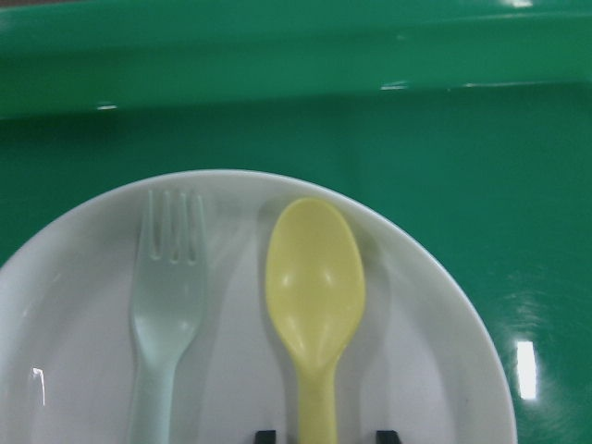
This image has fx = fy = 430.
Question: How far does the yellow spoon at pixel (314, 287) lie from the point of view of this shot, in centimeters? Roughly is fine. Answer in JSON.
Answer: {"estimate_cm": 14}

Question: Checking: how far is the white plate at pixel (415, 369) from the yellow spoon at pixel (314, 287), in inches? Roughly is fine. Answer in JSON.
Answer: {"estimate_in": 2}

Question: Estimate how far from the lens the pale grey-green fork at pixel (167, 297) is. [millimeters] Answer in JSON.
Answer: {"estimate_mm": 147}

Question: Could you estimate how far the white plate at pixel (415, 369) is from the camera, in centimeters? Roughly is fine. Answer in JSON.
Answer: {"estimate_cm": 15}

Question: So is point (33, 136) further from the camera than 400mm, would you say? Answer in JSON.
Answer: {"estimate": false}

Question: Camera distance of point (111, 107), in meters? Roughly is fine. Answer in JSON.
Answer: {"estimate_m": 0.15}

